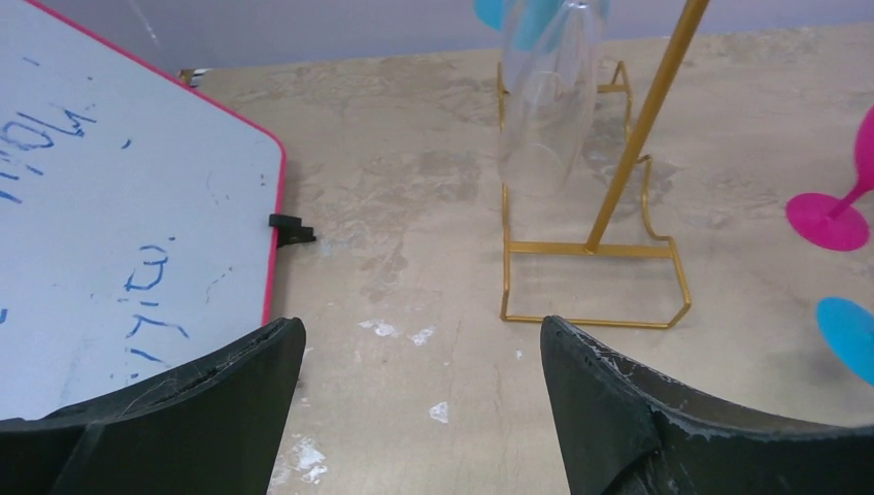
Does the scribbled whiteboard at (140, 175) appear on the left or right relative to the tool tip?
left
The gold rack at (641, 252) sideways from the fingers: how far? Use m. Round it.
right: 0.18
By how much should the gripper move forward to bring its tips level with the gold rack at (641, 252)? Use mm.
182
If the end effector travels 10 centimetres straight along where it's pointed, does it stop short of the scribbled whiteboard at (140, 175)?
yes
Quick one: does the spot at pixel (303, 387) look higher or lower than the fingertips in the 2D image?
lower
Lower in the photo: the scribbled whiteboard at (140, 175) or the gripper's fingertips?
the gripper's fingertips
